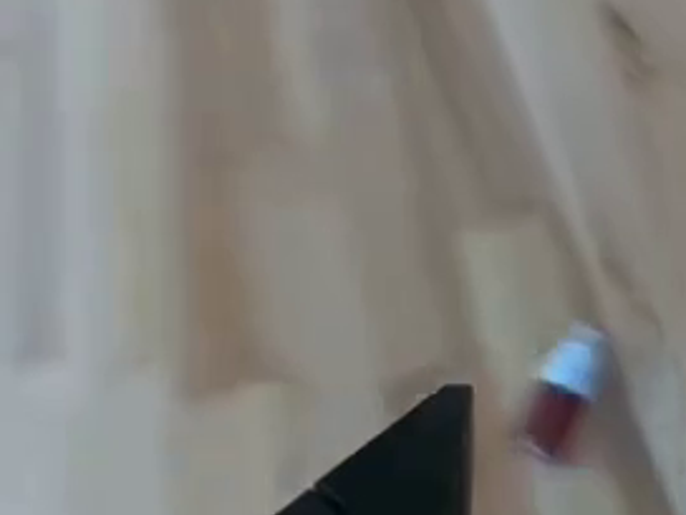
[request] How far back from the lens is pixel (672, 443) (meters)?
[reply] About 0.251 m
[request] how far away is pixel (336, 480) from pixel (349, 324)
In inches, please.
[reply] About 9.8 in
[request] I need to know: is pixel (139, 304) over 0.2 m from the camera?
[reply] Yes
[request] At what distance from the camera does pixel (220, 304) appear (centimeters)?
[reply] About 35.6 cm
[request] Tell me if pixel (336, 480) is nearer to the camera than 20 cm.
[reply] Yes
